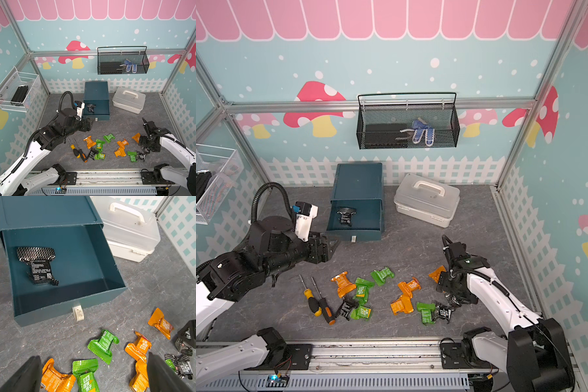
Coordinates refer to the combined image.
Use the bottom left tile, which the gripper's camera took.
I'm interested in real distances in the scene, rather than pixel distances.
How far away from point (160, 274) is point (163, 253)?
128 mm

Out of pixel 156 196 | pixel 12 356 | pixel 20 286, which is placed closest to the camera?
pixel 20 286

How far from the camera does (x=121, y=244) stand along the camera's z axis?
19.64 inches

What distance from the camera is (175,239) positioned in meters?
0.800

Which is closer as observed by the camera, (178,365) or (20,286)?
(20,286)

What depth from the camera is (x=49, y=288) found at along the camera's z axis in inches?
10.70

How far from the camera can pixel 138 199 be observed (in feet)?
2.336

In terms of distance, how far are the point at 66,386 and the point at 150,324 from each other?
12.22 inches

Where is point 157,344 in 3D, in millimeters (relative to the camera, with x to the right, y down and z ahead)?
(187, 148, 475)

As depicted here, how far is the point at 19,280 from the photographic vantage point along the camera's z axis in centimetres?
25.5

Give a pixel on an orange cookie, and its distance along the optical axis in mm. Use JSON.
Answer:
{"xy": [56, 382], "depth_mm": 335}

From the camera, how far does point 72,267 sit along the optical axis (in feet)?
0.997

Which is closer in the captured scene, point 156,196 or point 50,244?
point 50,244

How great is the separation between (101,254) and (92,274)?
47 millimetres

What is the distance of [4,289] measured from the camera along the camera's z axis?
15.33 inches

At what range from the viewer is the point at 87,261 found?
0.322m

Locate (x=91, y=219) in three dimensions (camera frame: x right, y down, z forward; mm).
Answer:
(-14, -140, 280)

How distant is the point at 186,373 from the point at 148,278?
31.1cm
